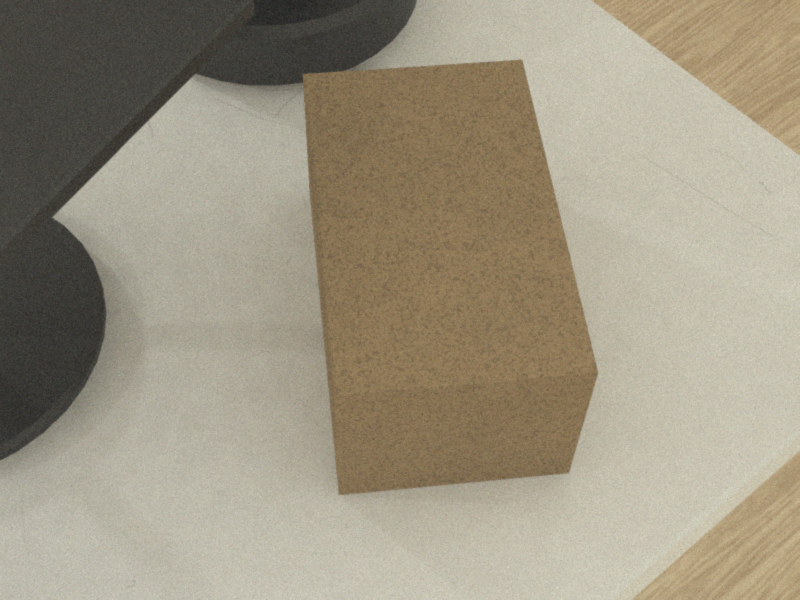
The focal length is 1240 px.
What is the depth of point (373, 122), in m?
0.441
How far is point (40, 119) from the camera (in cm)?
34.5
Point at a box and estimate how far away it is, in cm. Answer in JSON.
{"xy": [442, 279], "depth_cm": 40.2}
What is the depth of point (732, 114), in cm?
54.2
